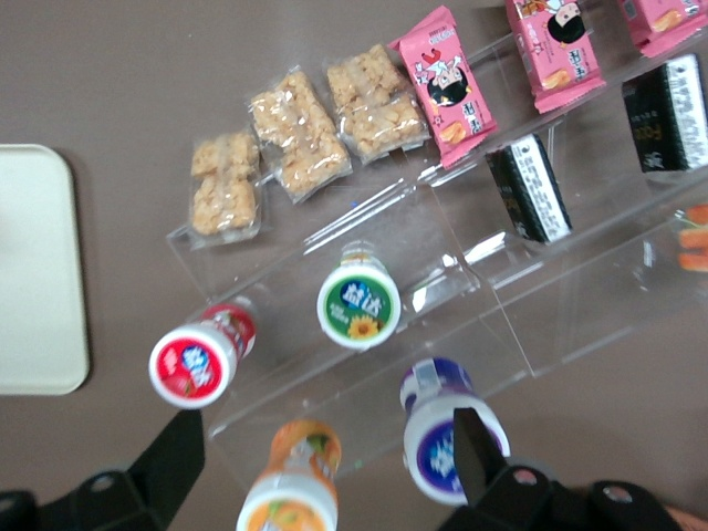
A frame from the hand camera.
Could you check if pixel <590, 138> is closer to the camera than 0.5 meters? Yes.
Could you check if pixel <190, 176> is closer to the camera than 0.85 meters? Yes.
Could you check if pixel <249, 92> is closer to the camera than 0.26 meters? No.
